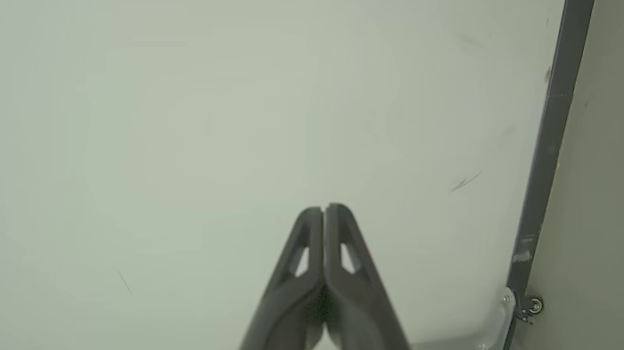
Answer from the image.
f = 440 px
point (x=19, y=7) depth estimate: 22 in
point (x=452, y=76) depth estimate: 27 in
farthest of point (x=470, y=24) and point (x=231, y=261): Point (x=231, y=261)
